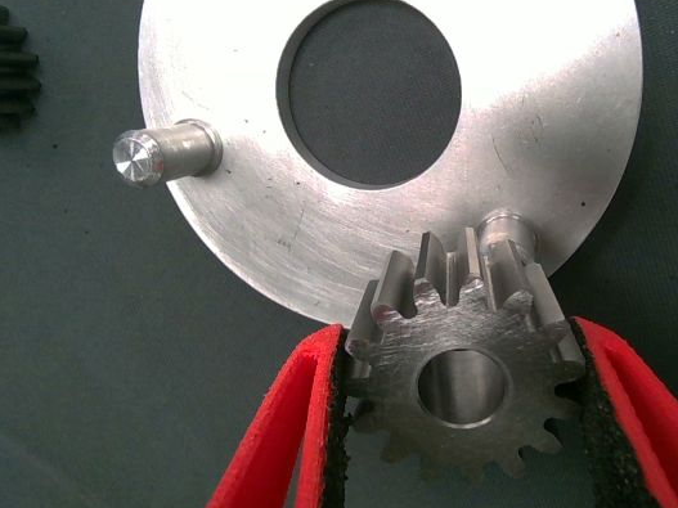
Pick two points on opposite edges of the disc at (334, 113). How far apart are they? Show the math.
Actual size ~ 13.7 cm
Endpoints: (144, 113), (638, 113)
Size in pixels = 638 - 144 = 494 px
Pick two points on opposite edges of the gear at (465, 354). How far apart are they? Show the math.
Actual size ~ 3.8 cm
Endpoints: (353, 358), (579, 351)
Size in pixels = sqrt((579 - 353)**2 + (358 - 351)**2) = 226 px
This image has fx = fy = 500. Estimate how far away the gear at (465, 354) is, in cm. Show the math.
Distance = focal length * actual size / size in pixels = 500 * 3.8 / 226 = 8.4 cm
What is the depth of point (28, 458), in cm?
20.5
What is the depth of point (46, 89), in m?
0.16
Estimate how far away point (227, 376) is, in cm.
17.2
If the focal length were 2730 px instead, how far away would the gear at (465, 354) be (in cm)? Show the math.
Distance = focal length * actual size / size in pixels = 2730 * 3.8 / 226 = 45.9 cm
